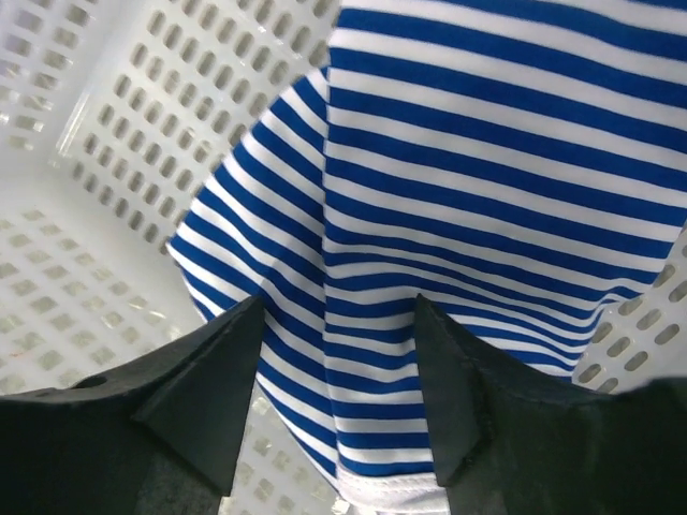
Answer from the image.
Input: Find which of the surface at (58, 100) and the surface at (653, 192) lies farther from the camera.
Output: The surface at (58, 100).
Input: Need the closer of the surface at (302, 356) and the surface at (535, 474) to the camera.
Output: The surface at (535, 474).
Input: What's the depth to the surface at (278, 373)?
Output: 15.9 cm.
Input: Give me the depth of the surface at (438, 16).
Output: 11.8 cm.
